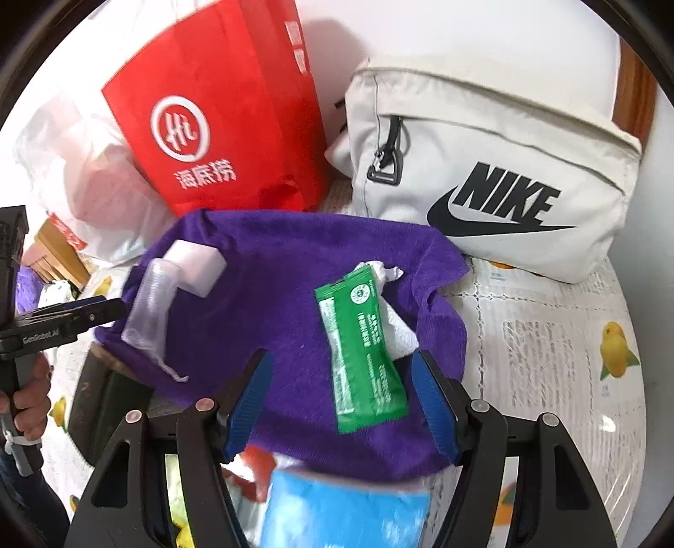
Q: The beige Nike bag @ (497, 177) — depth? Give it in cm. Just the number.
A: 16.9
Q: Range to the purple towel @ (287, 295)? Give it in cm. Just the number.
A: 24.3
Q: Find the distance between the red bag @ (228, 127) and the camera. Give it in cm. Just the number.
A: 19.6
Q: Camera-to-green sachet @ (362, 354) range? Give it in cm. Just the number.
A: 18.8
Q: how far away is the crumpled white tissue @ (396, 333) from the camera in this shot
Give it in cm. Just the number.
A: 18.9
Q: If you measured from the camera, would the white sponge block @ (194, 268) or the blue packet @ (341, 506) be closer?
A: blue packet
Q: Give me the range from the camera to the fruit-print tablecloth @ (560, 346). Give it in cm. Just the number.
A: 17.2
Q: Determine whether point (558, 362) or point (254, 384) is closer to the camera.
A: point (254, 384)
